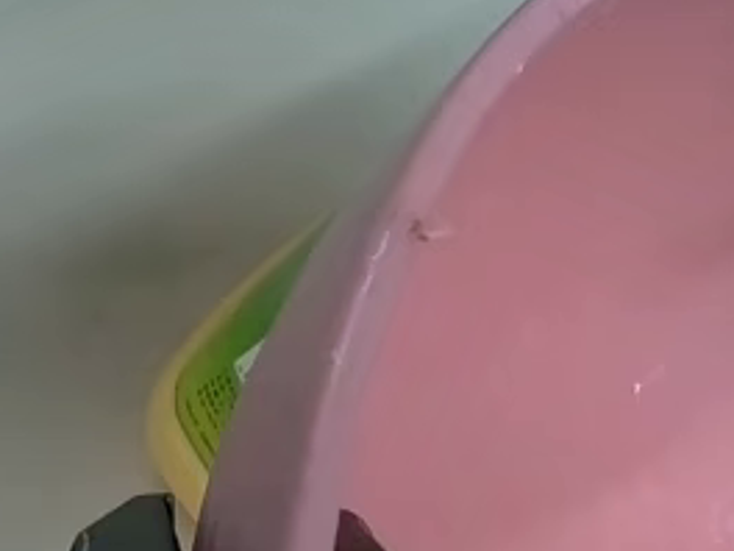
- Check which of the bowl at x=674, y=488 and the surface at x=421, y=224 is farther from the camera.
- The bowl at x=674, y=488
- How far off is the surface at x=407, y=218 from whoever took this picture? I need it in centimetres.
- 7.1 centimeters
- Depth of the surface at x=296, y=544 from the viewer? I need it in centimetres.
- 6.4 centimeters
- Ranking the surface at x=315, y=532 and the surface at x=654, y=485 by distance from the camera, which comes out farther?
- The surface at x=654, y=485
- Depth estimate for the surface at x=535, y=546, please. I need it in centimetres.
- 13.5 centimeters
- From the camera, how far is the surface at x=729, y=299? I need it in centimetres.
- 14.4 centimeters
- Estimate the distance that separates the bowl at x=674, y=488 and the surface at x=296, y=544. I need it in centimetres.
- 9.2 centimeters
